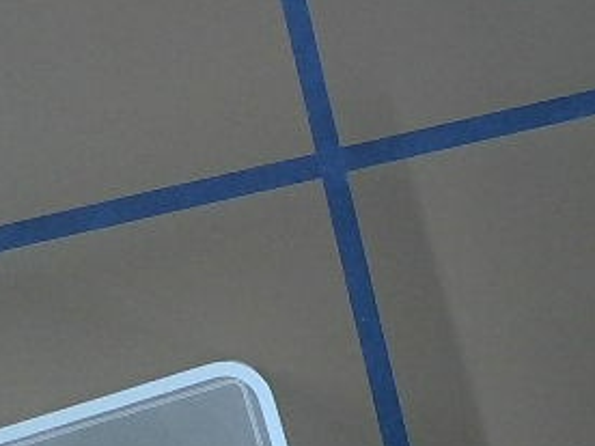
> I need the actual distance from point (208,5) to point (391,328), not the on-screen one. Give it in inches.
Close to 5.9 inches.
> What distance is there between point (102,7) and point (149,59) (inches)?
I get 1.1 inches.
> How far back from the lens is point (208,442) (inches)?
The camera is 15.7 inches from point (208,442).
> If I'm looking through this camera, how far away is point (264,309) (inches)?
Somewhere near 15.8 inches.
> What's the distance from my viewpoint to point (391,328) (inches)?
Maybe 15.8 inches.
